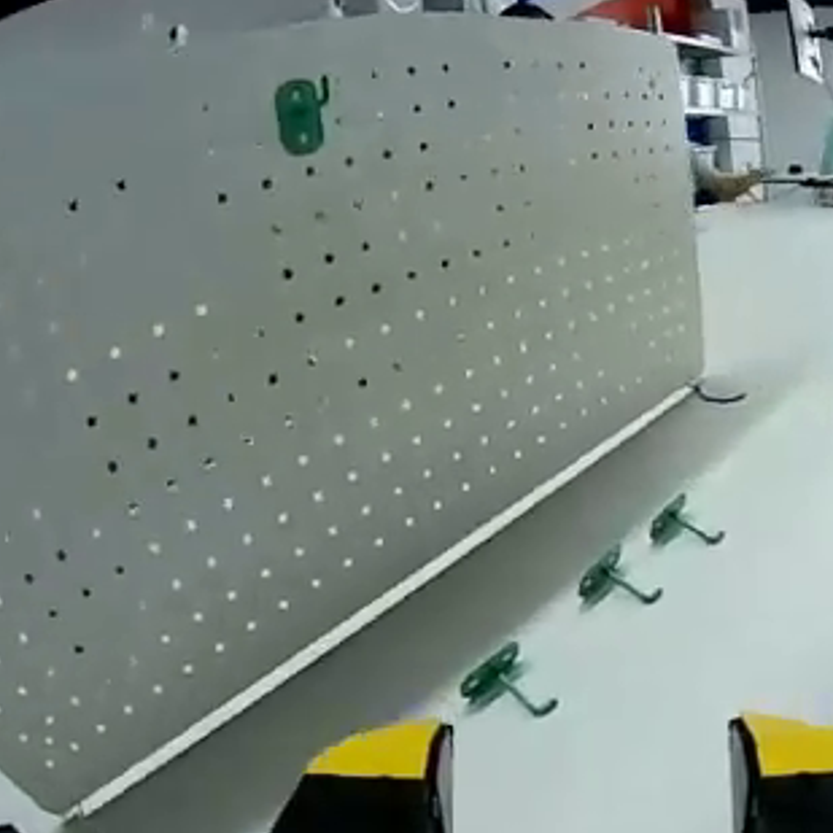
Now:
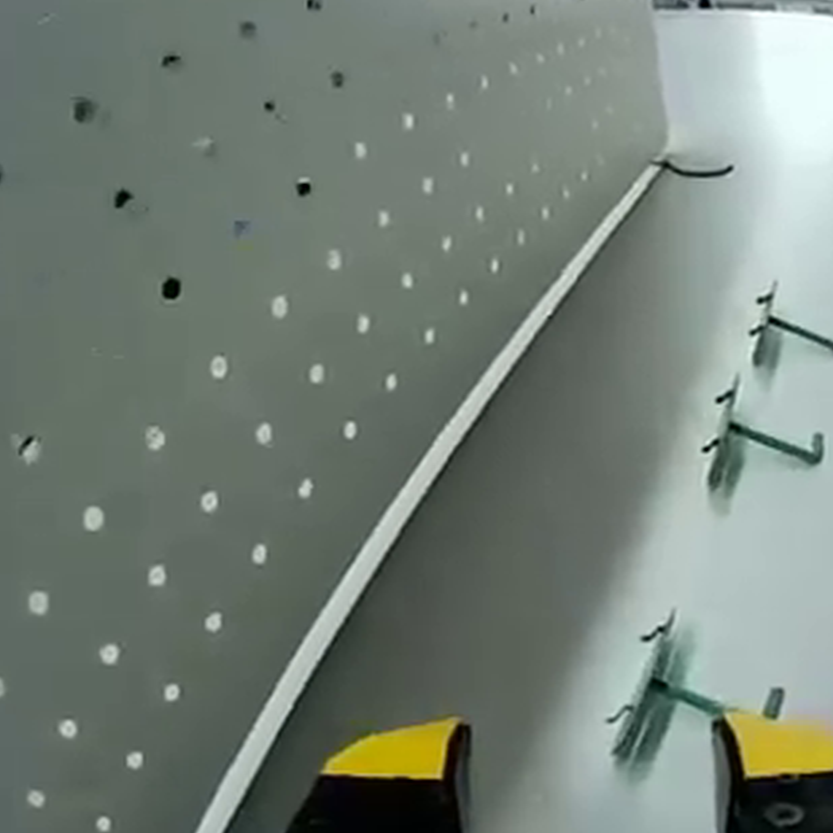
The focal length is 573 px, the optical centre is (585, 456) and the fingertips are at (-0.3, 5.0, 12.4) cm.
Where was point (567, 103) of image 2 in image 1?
[599, 320]
